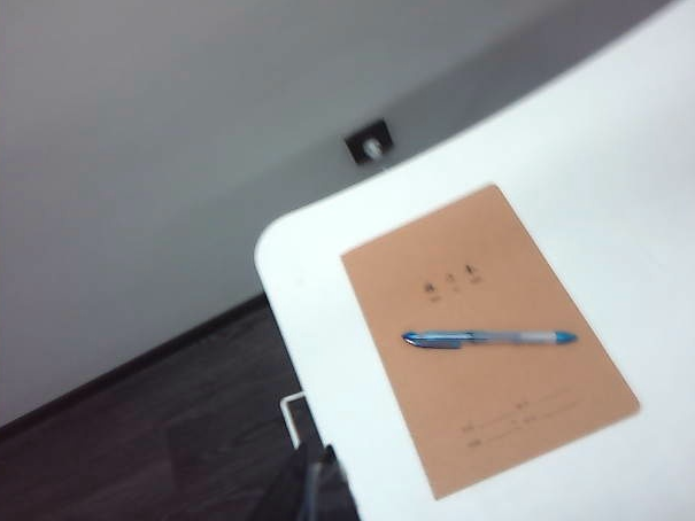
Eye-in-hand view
<question>Can the camera see the small dark wall socket right now? Return a boolean.</question>
<answer>True</answer>
<question>Distance between point (x=550, y=218) and the pen seen at (x=489, y=337) please</question>
<answer>136 mm.</answer>
<question>Find the depth of the notebook seen at (x=448, y=382).</question>
<answer>454 mm.</answer>
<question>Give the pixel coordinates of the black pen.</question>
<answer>Not found.</answer>
